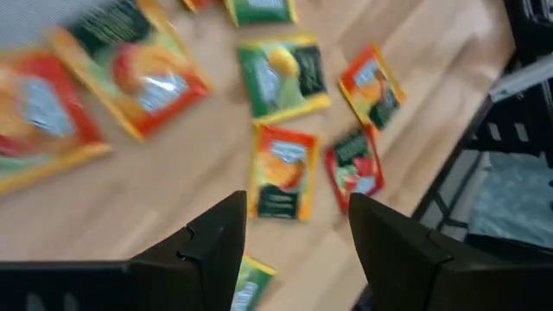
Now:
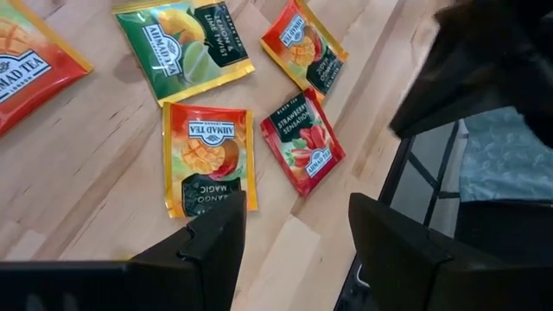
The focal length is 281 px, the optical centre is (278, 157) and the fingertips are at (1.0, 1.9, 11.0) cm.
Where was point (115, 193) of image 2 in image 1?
[209, 191]
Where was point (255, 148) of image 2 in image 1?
[317, 170]
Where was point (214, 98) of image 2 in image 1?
[295, 123]
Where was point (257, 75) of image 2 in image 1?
[330, 107]
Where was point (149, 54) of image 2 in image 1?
[255, 83]
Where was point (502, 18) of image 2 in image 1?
out of view
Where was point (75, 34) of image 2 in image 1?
[205, 62]
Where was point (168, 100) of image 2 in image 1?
[261, 121]
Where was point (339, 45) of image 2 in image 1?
[399, 87]
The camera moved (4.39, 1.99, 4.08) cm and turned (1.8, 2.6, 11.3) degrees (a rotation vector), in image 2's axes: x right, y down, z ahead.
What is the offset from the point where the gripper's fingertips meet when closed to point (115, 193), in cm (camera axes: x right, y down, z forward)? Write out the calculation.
In image 1: (209, 191)
Lens distortion: small
Corrected for the turn = (209, 191) rotated by (-1.8, -2.6, -11.3) degrees = (204, 215)
Shift in x = 204 - 115 = 89 px
Pixels from centre = 204 - 278 = -74 px
Depth = (focal length × move right - pixels from centre × move ahead) / shift = (281 × 4.39 - (-74) × 4.08) / 89 = (1233.59 - (-301.92)) / 89 = 1535.51 / 89 = 17.3 cm
Right of the camera = (x - centre x) × depth / focal length = (115 - 278) × 17.3 / 281 = -10.0 cm
Down from the camera = (y - centre y) × depth / focal length = (193 - 157) × 17.3 / 281 = 2.2 cm
Offset = (right, down, depth) - fingertips = (-10.0, 2.2, 17.3) - (1.0, 1.9, 11.0) = (-11.0, 0.3, 6.3) cm
Between the fingers? no
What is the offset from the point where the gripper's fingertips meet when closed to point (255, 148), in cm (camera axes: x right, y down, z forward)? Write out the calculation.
In image 1: (317, 170)
Lens distortion: small
Corrected for the turn = (317, 170) rotated by (-1.8, -2.6, -11.3) degrees = (307, 172)
Shift in x = 307 - 255 = 52 px
Pixels from centre = 307 - 278 = 29 px
Depth = (focal length × move right - pixels from centre × move ahead) / shift = (281 × 4.39 - 29 × 4.08) / 52 = (1233.59 - 118.32) / 52 = 1115.27 / 52 = 21.4 cm
Right of the camera = (x - centre x) × depth / focal length = (255 - 278) × 21.4 / 281 = -1.8 cm
Down from the camera = (y - centre y) × depth / focal length = (148 - 157) × 21.4 / 281 = -0.7 cm
Offset = (right, down, depth) - fingertips = (-1.8, -0.7, 21.4) - (1.0, 1.9, 11.0) = (-2.8, -2.6, 10.4) cm
Between the fingers? no
